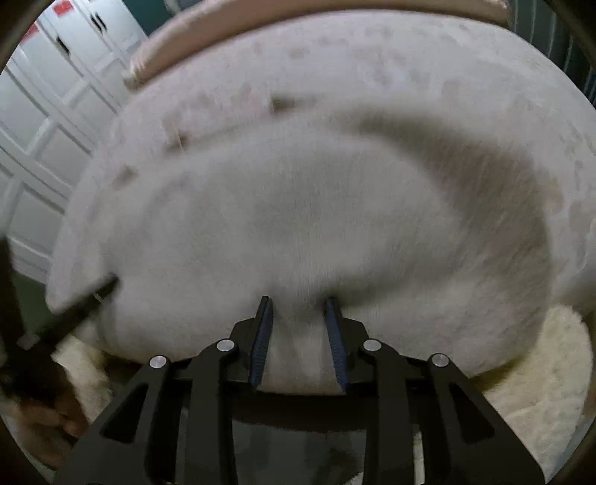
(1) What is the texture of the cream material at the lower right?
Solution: It looks fluffy, like fleece.
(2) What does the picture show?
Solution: A black two-fingered gripper is in front of a blurry, light grey-beige piece of fabric lying on a pale patterned surface, with white panelled doors in the background.
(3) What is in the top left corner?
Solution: White panelled doors with dark handles, like those of a cupboard or wardrobe.
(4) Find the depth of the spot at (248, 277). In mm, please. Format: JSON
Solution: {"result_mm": 149}
